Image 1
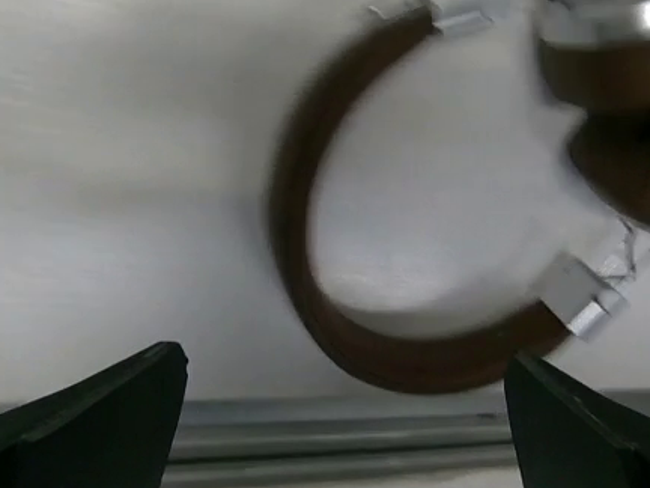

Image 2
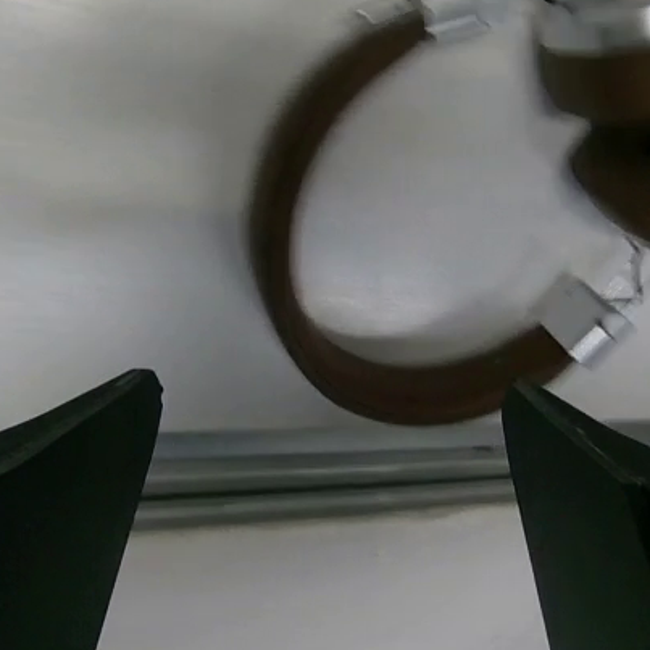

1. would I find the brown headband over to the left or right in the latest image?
right
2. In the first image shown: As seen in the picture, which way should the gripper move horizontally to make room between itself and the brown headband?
left
